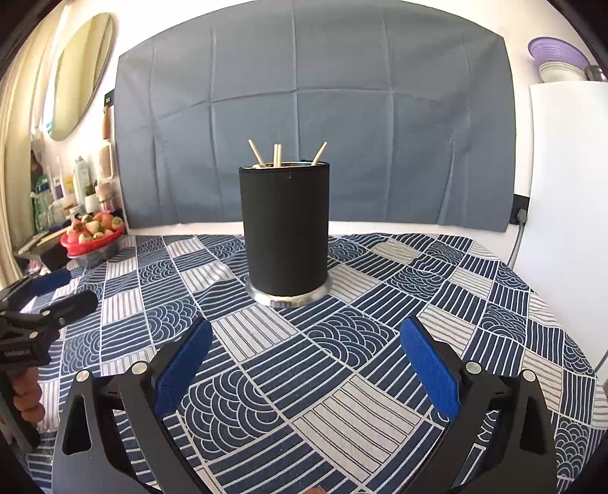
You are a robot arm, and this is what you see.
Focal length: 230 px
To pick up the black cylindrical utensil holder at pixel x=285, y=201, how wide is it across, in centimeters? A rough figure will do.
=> About 10 centimeters.
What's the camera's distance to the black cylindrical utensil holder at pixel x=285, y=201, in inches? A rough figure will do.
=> About 9 inches.
